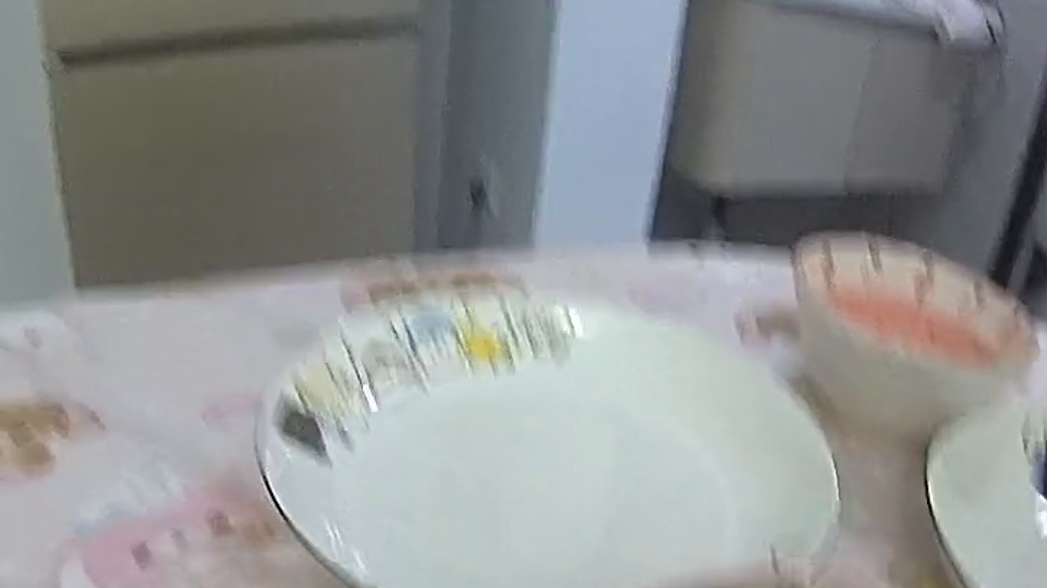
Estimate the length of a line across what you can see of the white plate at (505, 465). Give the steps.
Actual size ≈ 19.9 cm
Edge pixels: (260, 433), (836, 518)
Size in pixels = √((836 − 260)² + (518 − 433)²) = 582 px
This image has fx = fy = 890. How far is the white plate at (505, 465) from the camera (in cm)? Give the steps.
Distance from the camera = focal length × actual size ÷ size in pixels = 890 × 19.9 ÷ 582 = 30.4 cm
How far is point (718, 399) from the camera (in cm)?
35.6
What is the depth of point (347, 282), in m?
0.464
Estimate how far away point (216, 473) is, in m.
0.325
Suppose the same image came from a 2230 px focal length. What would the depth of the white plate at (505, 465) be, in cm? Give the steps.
Distance from the camera = focal length × actual size ÷ size in pixels = 2230 × 19.9 ÷ 582 = 76.2 cm
